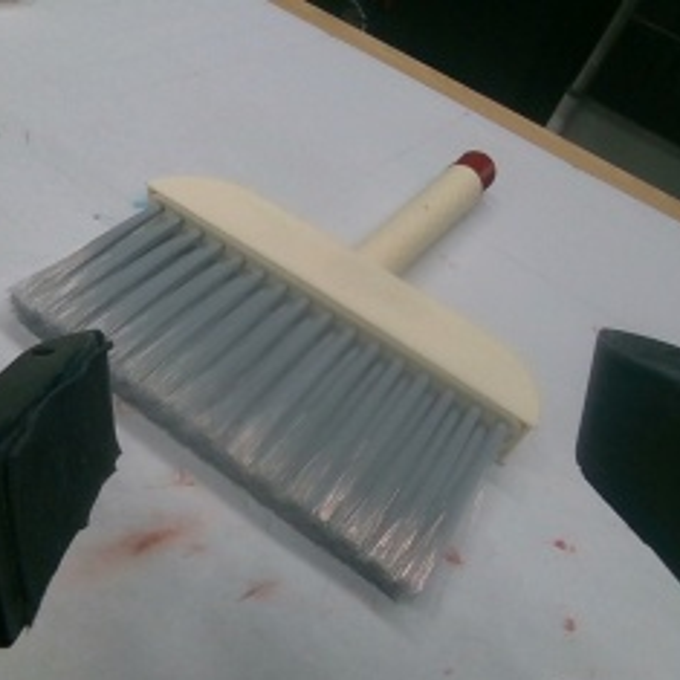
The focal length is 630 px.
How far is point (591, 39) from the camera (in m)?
1.422
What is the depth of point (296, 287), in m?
0.219
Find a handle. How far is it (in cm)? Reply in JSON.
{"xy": [423, 221], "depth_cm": 27.1}
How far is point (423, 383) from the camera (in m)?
0.207
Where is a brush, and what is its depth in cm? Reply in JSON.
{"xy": [308, 371], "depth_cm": 20.0}
